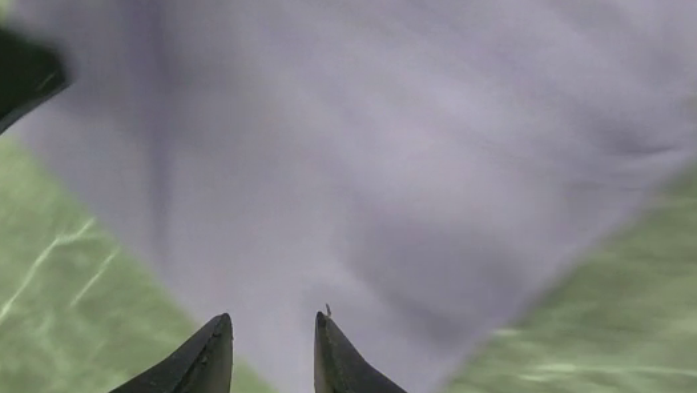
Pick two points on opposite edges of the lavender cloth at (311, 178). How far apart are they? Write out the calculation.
True span ≈ 25.3 cm
Opposite edges: (63, 178), (667, 178)
Span in the image = 667 - 63 = 604 px
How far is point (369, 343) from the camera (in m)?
0.222
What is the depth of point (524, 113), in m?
0.174
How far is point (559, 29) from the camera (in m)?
0.164
